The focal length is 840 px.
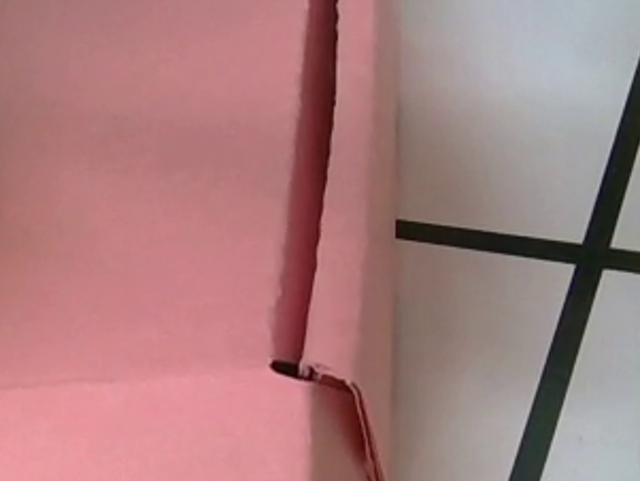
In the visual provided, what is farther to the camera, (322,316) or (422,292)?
(422,292)

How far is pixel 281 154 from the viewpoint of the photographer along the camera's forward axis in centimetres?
11.1

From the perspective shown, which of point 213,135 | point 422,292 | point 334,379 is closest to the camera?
point 334,379

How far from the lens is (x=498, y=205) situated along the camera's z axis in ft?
0.483

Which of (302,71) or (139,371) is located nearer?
(139,371)

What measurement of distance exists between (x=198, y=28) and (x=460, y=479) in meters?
0.077

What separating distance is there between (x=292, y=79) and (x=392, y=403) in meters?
0.050

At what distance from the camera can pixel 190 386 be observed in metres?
0.095

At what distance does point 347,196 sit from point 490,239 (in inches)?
1.67

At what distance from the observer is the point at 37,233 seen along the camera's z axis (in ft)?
0.378

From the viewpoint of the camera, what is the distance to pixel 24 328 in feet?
0.347

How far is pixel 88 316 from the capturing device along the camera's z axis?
0.342ft

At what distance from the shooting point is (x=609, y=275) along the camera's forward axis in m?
0.134

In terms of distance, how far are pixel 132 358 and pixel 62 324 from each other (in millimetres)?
13

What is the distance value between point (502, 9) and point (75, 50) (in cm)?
8.4

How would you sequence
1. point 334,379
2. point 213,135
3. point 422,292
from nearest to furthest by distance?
1. point 334,379
2. point 213,135
3. point 422,292

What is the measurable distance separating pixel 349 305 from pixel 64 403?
36 millimetres

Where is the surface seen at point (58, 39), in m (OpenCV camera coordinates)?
(-0.044, -0.033, 0.140)

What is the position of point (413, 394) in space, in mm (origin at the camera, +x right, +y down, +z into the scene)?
(14, 24, 130)

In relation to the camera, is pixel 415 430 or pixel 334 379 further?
pixel 415 430

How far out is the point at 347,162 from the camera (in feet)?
0.368

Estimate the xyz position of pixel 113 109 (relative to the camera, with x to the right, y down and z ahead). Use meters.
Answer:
(-0.031, -0.019, 0.126)

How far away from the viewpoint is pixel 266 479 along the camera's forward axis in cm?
8.8
